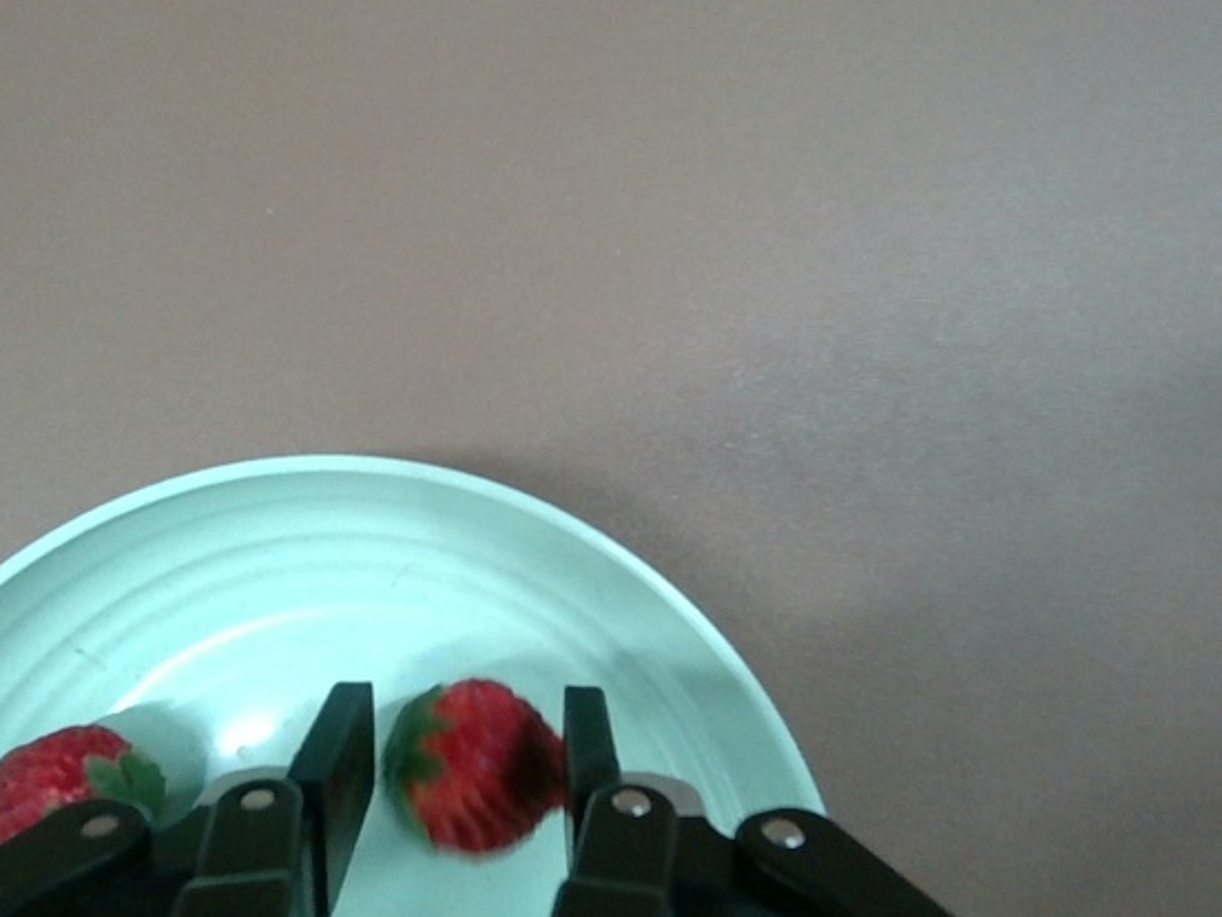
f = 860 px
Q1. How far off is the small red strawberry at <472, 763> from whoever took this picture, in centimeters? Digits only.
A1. 15.1

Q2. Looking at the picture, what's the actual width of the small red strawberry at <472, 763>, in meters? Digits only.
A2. 0.029

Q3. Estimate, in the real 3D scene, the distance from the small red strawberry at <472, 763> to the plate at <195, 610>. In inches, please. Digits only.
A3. 2.7

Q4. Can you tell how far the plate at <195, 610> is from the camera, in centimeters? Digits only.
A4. 18.0

